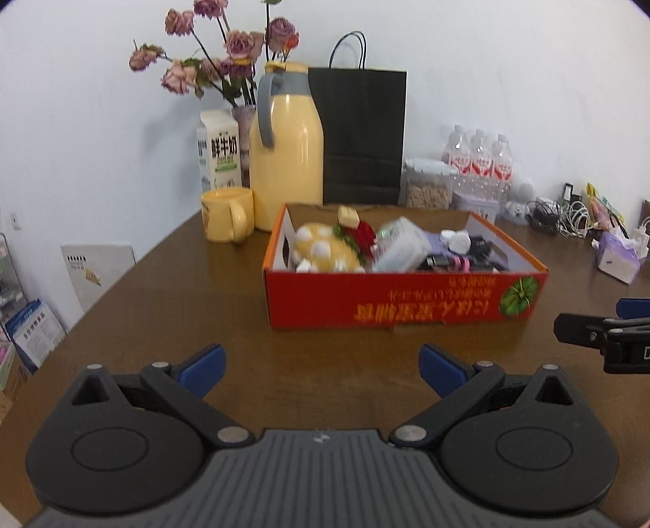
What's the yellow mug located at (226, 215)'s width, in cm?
Around 9.2 centimetres

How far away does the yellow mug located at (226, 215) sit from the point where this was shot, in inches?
Around 18.9 inches

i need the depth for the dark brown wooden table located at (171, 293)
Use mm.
Around 364 millimetres

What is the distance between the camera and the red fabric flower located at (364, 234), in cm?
Around 34.3 centimetres

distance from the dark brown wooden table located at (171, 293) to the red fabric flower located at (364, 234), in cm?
Around 25.7 centimetres

